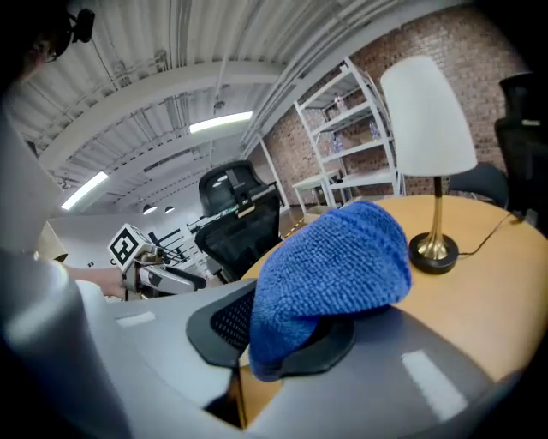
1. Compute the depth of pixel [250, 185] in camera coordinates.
About 615 mm.
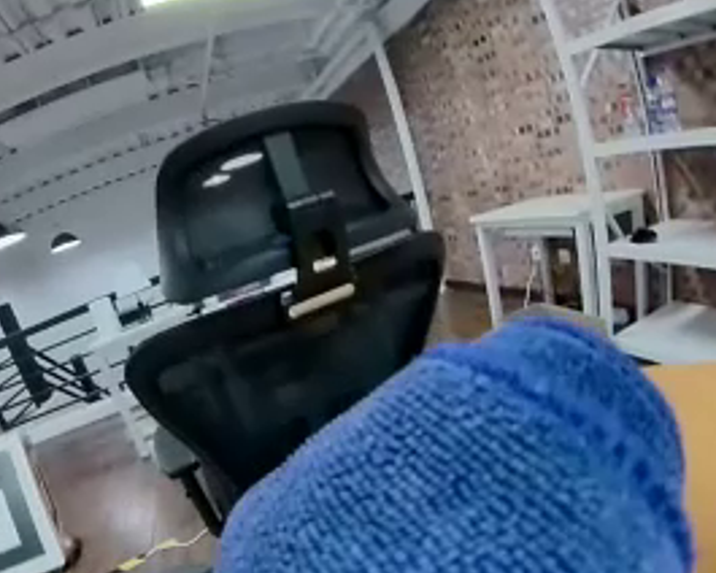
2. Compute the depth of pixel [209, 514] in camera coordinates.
About 848 mm.
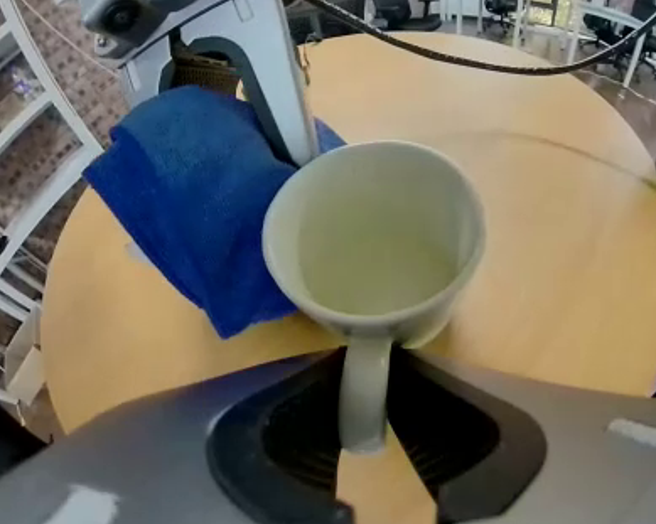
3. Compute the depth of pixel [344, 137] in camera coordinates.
About 277 mm.
